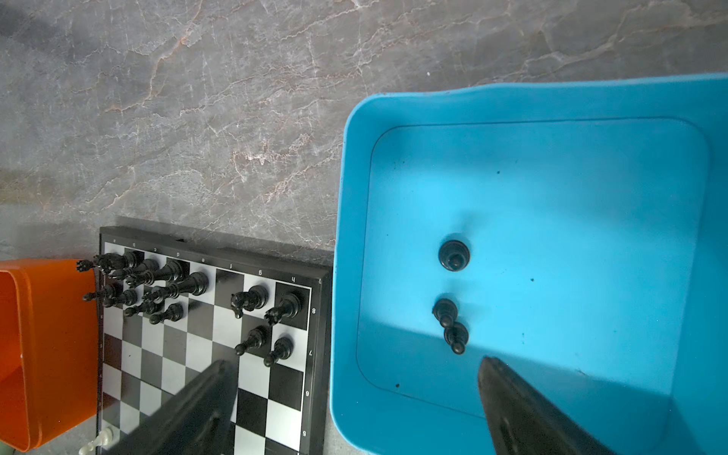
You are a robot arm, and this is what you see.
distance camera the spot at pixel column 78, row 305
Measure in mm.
297
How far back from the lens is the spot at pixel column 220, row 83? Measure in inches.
9.4
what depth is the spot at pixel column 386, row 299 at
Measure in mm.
190
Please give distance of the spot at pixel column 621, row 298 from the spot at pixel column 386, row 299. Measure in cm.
13.8
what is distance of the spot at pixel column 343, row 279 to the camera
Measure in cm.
15.3
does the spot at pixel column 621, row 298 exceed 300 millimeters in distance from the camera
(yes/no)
no
